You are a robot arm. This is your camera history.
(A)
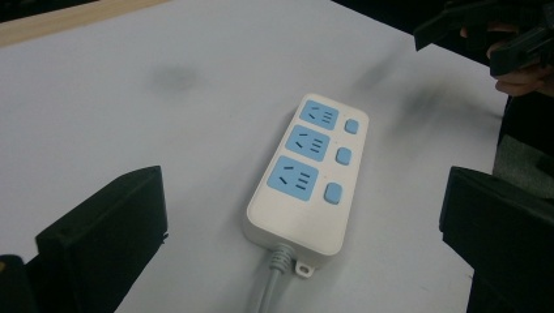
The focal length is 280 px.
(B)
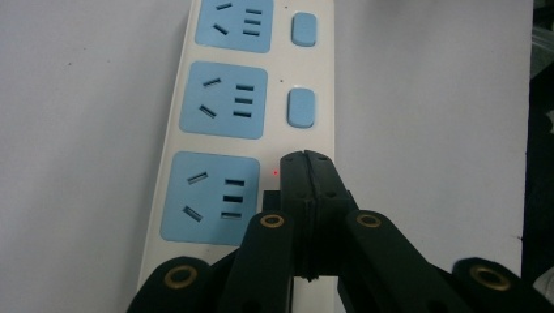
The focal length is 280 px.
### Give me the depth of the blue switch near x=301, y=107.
About 0.123 metres.

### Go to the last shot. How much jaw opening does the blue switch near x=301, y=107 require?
About 0.012 metres.

